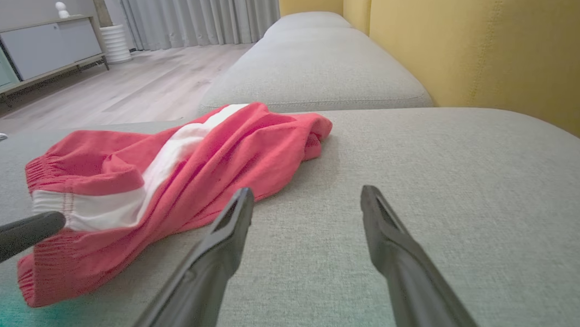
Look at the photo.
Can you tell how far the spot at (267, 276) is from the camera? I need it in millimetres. 175 millimetres.
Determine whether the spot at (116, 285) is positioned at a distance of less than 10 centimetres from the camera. No.
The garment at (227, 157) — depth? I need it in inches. 9.2 inches.
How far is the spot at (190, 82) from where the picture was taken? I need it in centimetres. 209.5 centimetres.
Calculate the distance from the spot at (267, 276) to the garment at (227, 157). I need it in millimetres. 106 millimetres.
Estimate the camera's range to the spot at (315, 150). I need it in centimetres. 27.9 centimetres.
